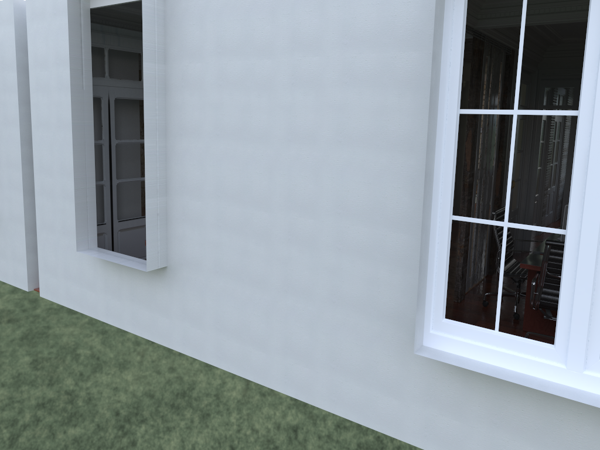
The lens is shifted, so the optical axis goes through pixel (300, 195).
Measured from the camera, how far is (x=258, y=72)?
11.4 feet

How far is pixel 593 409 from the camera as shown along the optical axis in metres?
2.51

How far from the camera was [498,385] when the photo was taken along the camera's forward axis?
276cm

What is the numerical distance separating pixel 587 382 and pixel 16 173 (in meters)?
5.39

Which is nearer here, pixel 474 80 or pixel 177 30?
pixel 177 30

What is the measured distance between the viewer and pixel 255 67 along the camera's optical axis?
11.4ft

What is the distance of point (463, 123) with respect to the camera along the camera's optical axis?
9.70 meters

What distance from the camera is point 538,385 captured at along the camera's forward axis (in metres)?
2.43

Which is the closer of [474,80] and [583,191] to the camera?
[583,191]

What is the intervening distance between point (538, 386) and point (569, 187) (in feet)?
18.9

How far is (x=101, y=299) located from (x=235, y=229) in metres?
1.87

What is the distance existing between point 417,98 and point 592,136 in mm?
901

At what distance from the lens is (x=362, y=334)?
127 inches

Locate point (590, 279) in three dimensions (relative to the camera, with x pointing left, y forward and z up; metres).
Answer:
(-1.31, 2.34, -0.37)

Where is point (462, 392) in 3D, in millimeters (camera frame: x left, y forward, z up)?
(-903, 2883, -1094)

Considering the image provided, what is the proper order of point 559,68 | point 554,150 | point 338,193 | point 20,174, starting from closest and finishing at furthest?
point 338,193 < point 20,174 < point 559,68 < point 554,150

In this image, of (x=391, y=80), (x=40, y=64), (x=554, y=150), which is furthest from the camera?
(x=554, y=150)

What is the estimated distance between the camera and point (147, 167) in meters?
3.94

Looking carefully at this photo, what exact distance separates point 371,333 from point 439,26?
5.91 ft

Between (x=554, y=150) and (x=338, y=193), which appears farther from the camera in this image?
(x=554, y=150)

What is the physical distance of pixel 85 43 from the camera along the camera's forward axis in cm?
444

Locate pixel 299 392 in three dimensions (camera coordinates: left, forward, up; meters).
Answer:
(0.00, 3.55, -1.35)

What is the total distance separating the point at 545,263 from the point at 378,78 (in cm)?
218
